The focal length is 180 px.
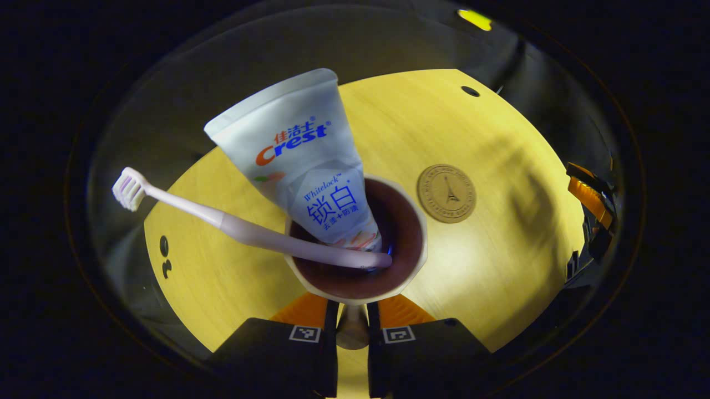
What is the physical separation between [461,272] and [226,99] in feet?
1.382

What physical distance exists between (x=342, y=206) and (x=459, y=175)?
0.218 metres

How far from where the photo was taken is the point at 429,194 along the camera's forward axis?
21.3 centimetres

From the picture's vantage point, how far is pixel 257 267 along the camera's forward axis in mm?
191

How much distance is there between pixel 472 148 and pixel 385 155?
0.520ft

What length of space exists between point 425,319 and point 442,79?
52.0cm

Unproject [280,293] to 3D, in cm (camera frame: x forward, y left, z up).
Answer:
(18.1, 9.1, -12.7)

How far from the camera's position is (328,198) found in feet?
0.226

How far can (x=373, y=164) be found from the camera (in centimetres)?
22.8

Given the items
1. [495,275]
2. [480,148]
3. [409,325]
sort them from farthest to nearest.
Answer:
[480,148] → [495,275] → [409,325]

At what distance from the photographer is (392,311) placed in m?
0.077

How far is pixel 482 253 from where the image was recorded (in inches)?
7.38

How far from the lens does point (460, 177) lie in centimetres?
22.0

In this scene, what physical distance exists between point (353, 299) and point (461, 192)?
0.704 feet

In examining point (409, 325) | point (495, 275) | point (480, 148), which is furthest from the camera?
point (480, 148)

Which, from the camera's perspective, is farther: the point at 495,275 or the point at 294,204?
the point at 495,275

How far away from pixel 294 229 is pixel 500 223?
0.274 m

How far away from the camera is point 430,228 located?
202 millimetres

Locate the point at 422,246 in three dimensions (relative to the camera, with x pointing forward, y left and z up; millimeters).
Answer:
(80, -34, -24)

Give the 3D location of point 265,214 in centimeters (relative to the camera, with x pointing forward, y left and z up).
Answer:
(21.3, 11.6, -1.6)

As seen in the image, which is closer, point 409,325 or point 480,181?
point 409,325

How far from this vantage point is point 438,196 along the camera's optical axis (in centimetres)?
21.2
